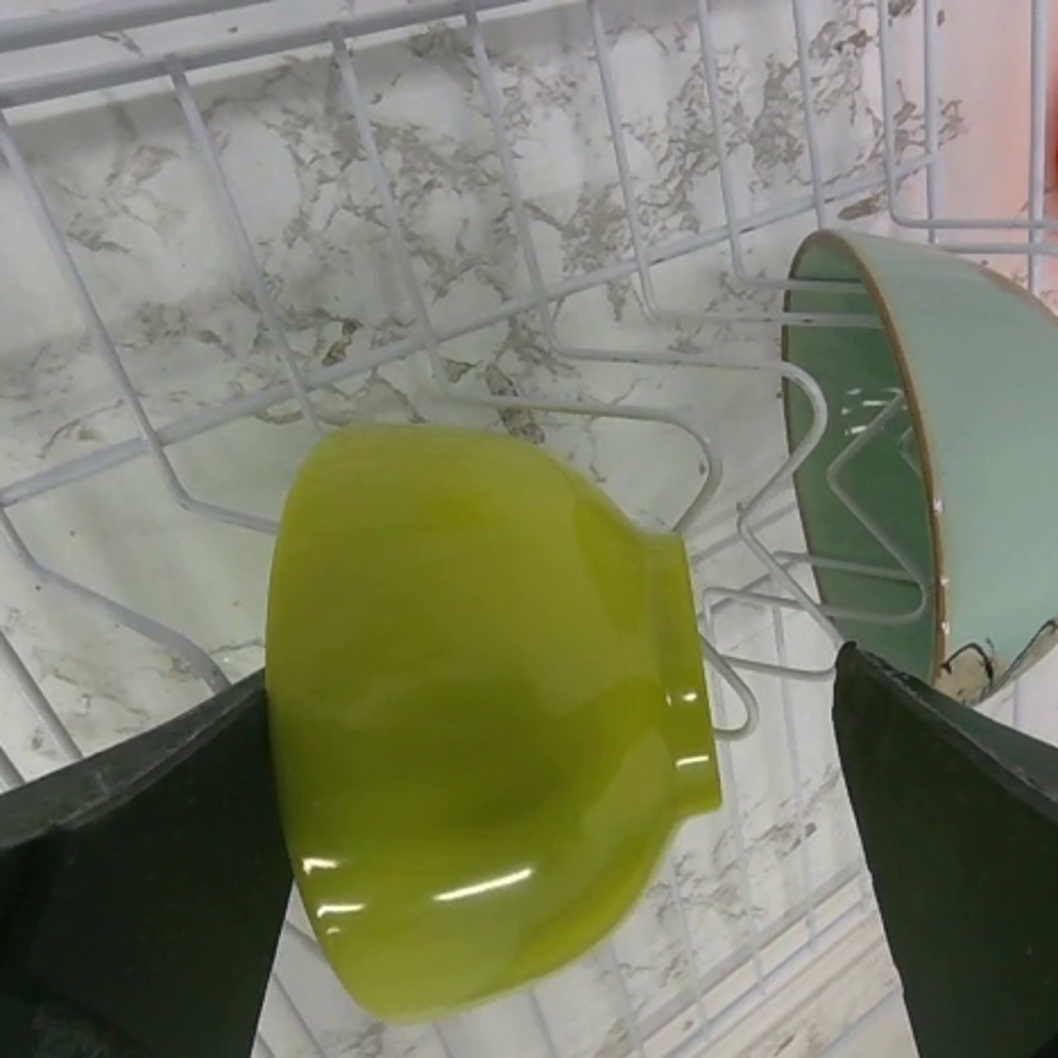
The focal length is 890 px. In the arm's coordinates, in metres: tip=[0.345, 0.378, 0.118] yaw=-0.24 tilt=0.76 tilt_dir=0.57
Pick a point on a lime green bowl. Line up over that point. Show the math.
Lime green bowl: at (470, 705)
Going straight down, the gripper lands at: (578, 669)
Offset right in the picture ≈ -0.025 m
Offset up in the picture ≈ 0.007 m (measured in the arm's xy plane; from this camera angle, the point appears below the landing spot)
Picture right, in the arm's axes = (cos(yaw), sin(yaw)) = (cos(-0.24), sin(-0.24)) = (0.971, -0.238)
Picture up, in the arm's axes = (-sin(yaw), cos(yaw)) = (0.238, 0.971)
Move = offset right * picture right + offset up * picture up = -0.025 * (0.971, -0.238) + 0.007 * (0.238, 0.971) = (-0.023, 0.013) m
New position = tip + move = (0.345, 0.378) + (-0.023, 0.013) = (0.322, 0.391) m
Length of the move = sqrt((-0.023)^2 + 0.013^2) = 0.026 m
Lined up to begin with (within 0.02 m)? 0.026 >= 0.02, so no
